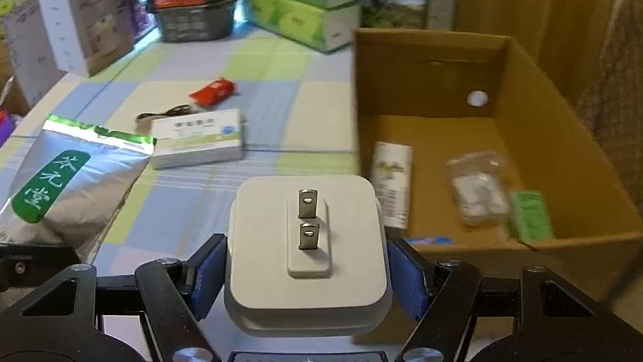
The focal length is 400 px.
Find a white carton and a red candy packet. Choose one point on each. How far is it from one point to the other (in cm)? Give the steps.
White carton: at (198, 138), depth ≈ 47.9 cm
Red candy packet: at (219, 90), depth ≈ 57.5 cm
Offset in the image plane ≈ 7.4 cm
Depth offset = 57.5 − 47.9 = 9.6 cm
Straight-line distance = √(offset in the image plane² + depth offset²) = √(7.4² + 9.6²) = 12.1 cm
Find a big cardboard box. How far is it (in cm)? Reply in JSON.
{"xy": [414, 78], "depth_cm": 49.6}
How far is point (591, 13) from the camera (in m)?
0.749
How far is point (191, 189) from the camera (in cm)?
44.3
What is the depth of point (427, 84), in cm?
49.9
